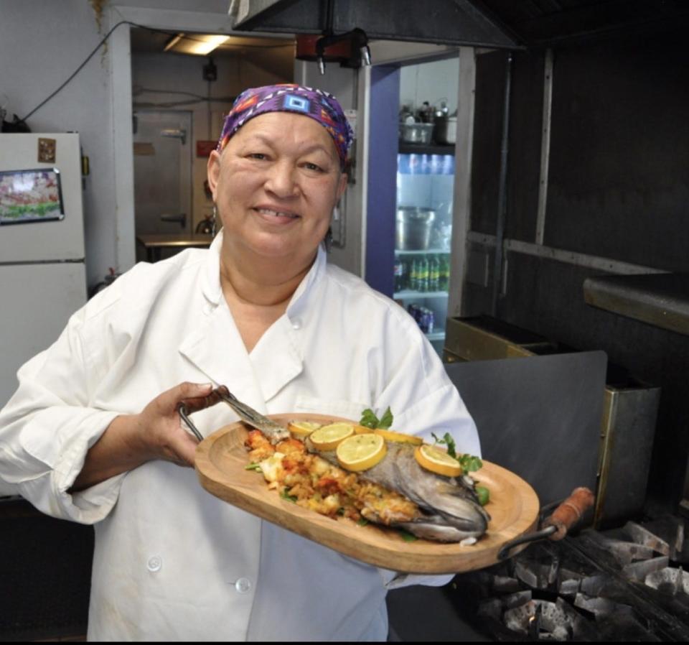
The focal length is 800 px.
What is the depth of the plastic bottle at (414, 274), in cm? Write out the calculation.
Endpoints: (415, 259), (413, 290)
Real size ≈ 22.0 cm
Size in pixels = √((415 − 413)² + (290 − 259)²) = 31 px
Depth = focal length × real size ÷ size in pixels = 800 × 22.0 ÷ 31 = 567.7 cm
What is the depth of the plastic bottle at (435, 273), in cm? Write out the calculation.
Endpoints: (435, 254), (433, 291)
Real size ≈ 26.1 cm
Size in pixels = √((435 − 433)² + (291 − 254)²) = 37 px
Depth = focal length × real size ÷ size in pixels = 800 × 26.1 ÷ 37 = 564.3 cm
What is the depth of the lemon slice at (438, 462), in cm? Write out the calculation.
Endpoints: (414, 452), (462, 469)
Real size ≈ 8.1 cm
Size in pixels = √((462 − 414)² + (469 − 452)²) = 51 px
Depth = focal length × real size ÷ size in pixels = 800 × 8.1 ÷ 51 = 127.1 cm
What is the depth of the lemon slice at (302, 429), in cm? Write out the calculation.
Endpoints: (287, 425), (321, 427)
Real size ≈ 5.9 cm
Size in pixels = √((321 − 287)² + (427 − 425)²) = 34 px
Depth = focal length × real size ÷ size in pixels = 800 × 5.9 ÷ 34 = 138.8 cm
